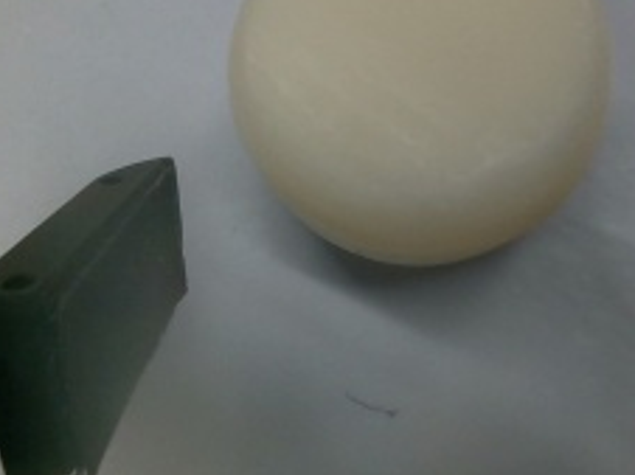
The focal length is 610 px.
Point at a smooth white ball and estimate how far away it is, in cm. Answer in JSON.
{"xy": [422, 54], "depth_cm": 9.9}
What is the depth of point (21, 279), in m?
0.06
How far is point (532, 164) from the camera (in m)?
0.10
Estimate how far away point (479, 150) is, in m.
0.09
